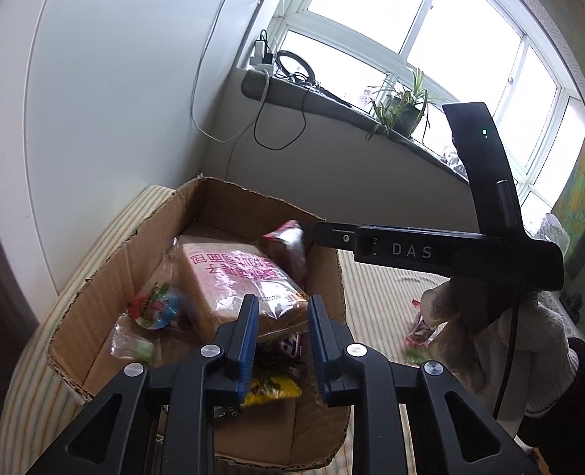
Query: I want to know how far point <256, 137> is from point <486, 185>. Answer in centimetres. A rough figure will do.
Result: I'd say 65 cm.
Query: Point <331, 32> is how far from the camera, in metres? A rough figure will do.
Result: Approximately 1.05 m.
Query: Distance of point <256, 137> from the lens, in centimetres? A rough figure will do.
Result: Its depth is about 67 cm.
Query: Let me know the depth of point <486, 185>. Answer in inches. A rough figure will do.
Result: About 4 in.
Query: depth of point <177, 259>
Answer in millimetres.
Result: That's 191 mm.
